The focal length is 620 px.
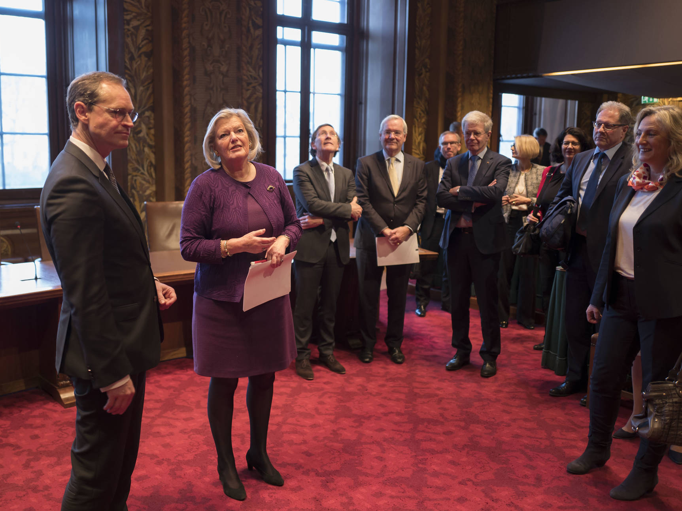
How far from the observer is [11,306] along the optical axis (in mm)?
3192

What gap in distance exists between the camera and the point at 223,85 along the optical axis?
5.72 m

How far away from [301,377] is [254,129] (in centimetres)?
196

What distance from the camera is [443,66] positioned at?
681 centimetres

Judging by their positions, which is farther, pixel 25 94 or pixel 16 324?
pixel 25 94

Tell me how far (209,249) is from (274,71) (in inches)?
167

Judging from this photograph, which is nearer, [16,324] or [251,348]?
[251,348]

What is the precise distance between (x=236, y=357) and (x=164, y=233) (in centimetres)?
239

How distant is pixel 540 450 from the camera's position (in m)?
3.02

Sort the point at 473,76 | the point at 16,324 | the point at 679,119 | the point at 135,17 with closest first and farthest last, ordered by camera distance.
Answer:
the point at 679,119 → the point at 16,324 → the point at 135,17 → the point at 473,76

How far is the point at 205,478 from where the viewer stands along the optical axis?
8.83 ft

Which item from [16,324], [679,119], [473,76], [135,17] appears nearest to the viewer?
[679,119]

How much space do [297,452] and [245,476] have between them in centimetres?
32

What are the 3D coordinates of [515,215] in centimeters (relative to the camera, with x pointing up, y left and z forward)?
(33, -146, 518)

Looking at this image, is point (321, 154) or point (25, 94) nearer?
point (321, 154)

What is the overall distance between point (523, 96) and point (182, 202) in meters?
5.41

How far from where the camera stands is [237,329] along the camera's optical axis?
2452 millimetres

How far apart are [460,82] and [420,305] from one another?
2767mm

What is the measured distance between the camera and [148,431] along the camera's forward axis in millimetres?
3147

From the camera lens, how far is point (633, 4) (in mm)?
5694

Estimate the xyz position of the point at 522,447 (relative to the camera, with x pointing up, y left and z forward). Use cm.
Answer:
(-94, -89, 306)

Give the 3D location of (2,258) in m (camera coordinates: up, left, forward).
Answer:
(-0.03, 2.70, 5.02)

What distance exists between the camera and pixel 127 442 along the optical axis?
6.22 feet
